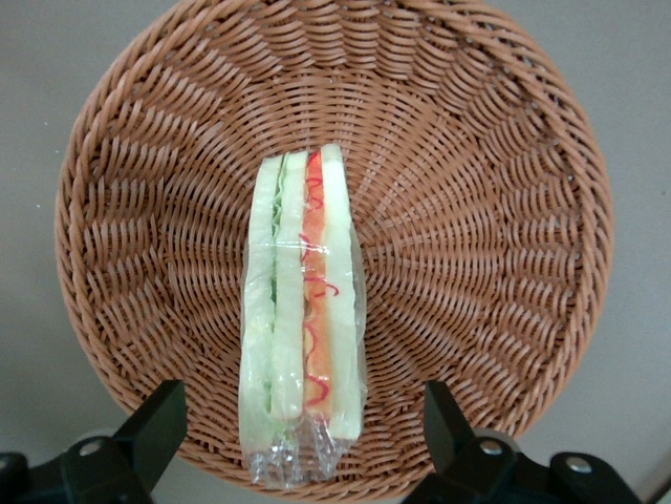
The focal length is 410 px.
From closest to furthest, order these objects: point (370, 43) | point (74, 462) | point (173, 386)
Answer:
point (74, 462) < point (173, 386) < point (370, 43)

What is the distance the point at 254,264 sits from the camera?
18.7 cm

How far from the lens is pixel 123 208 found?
229 millimetres

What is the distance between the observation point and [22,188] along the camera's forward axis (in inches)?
10.26

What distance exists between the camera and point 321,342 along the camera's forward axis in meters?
0.165

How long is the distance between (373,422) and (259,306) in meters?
0.143

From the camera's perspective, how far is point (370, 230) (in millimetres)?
247

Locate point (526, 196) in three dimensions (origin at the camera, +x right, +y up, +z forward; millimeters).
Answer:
(107, 34, 230)

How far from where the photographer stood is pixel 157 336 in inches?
9.95

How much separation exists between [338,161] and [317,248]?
2.11 inches

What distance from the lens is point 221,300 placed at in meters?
0.263

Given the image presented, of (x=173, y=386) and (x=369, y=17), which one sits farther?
(x=369, y=17)

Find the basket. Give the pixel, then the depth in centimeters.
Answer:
[471,210], 24.4 centimeters

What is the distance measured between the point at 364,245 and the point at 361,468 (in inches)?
5.46

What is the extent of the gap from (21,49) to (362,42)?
20.3 centimetres

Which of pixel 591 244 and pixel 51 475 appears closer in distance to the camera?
pixel 51 475

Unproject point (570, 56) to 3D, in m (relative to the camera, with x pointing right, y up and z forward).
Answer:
(0.138, 0.119, 0.239)

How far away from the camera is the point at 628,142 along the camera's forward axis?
250mm
